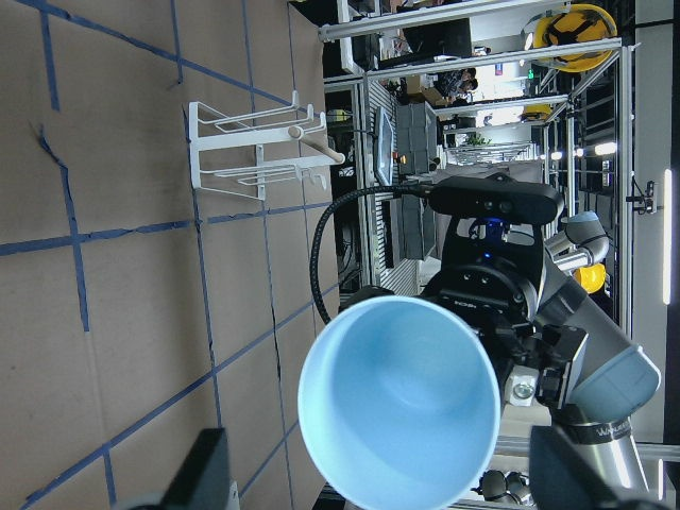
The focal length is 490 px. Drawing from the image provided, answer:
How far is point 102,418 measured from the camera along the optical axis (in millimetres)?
556

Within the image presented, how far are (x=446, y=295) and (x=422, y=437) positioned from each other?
0.117 meters

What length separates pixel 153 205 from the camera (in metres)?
0.655

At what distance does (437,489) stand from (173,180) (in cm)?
60.8

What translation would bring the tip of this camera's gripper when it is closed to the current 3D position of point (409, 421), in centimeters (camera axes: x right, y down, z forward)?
(2.0, 2.2, 7.6)

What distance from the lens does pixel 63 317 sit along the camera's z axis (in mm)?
509

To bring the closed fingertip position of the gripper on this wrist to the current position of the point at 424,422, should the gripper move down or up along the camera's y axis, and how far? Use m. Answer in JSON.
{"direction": "down", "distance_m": 0.022}

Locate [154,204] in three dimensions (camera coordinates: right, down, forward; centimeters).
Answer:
(-25.4, -6.7, 65.7)

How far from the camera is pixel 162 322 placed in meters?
0.664

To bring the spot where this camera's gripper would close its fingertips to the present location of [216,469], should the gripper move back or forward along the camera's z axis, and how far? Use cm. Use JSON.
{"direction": "back", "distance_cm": 2.9}

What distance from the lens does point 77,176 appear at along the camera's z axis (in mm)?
531

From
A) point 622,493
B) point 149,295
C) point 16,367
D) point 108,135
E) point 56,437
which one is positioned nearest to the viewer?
point 622,493

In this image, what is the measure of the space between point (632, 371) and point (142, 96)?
632mm

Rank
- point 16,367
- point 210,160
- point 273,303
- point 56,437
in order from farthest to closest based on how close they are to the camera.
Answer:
1. point 273,303
2. point 210,160
3. point 56,437
4. point 16,367

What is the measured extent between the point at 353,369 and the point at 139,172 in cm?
50.4

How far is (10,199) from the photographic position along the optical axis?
0.455 meters

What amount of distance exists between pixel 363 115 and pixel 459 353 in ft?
5.683

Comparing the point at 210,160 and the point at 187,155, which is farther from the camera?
the point at 210,160

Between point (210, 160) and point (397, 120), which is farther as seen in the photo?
point (397, 120)

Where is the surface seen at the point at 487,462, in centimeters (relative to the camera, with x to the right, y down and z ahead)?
(5.2, 7.6, 18.0)

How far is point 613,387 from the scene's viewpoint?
0.408 meters

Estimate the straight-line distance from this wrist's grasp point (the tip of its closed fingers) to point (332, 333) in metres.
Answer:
0.050

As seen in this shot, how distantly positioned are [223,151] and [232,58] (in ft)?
0.574

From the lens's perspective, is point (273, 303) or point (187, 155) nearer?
point (187, 155)

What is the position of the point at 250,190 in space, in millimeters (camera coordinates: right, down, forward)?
(-177, -120, 924)

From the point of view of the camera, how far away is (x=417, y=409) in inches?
9.49

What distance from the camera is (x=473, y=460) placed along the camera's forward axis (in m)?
0.193
